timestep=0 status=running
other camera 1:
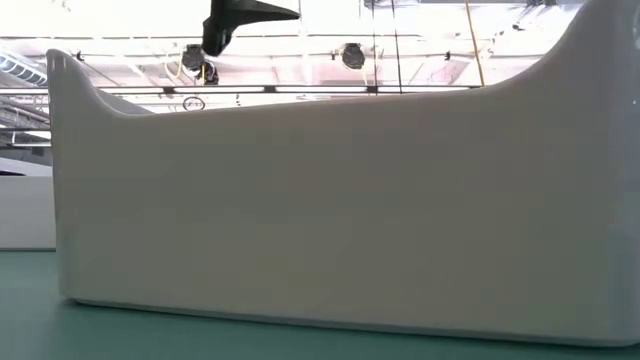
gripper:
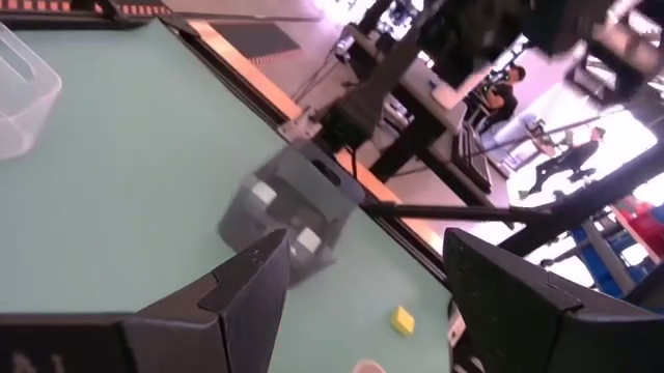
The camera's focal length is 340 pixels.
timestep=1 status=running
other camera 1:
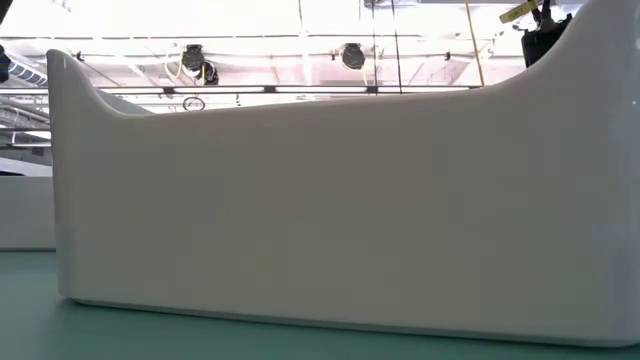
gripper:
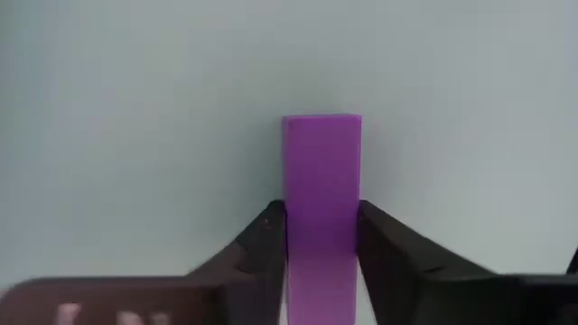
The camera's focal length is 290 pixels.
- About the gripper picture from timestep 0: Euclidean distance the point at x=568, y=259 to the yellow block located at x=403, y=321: 3.882 m
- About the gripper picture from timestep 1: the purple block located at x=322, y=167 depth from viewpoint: 0.096 m
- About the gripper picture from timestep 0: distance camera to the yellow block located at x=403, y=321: 0.483 m
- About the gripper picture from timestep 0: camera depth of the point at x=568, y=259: 3.514 m
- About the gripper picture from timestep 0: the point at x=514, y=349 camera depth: 0.071 m
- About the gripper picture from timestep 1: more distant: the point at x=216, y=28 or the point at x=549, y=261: The point at x=549, y=261
